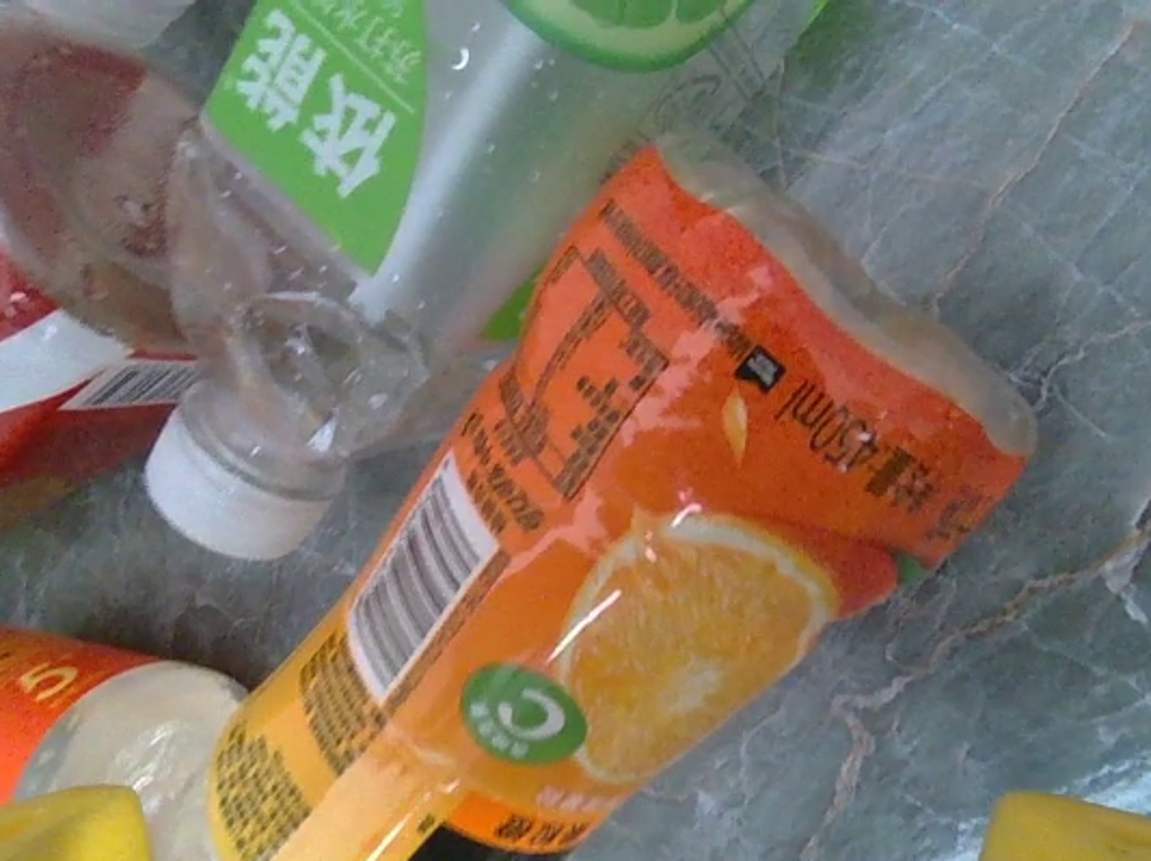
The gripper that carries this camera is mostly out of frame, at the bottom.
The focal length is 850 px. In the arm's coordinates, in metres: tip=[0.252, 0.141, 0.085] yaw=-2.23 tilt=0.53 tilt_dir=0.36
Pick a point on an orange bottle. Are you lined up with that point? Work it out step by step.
Orange bottle: at (620, 626)
Going straight down, the gripper lands at: (630, 757)
Offset right in the image ≈ 0.001 m
Offset up in the image ≈ 0.020 m
Image right, in the arm's axes = (cos(yaw), sin(yaw)) = (cos(-2.23), sin(-2.23)) = (-0.612, -0.790)
Image up, in the arm's axes = (-sin(yaw), cos(yaw)) = (0.790, -0.612)
Move = offset right · image right + offset up · image up = 0.001 · (-0.612, -0.790) + 0.020 · (0.790, -0.612) = (0.015, -0.013) m
Goal = tip + move = (0.252, 0.141) + (0.015, -0.013) = (0.267, 0.128) m
Distance to move = √(0.015² + (-0.013)²) = 0.01985 m
Lined up (within 0.02 m)? 0.01985 < 0.02, so yes
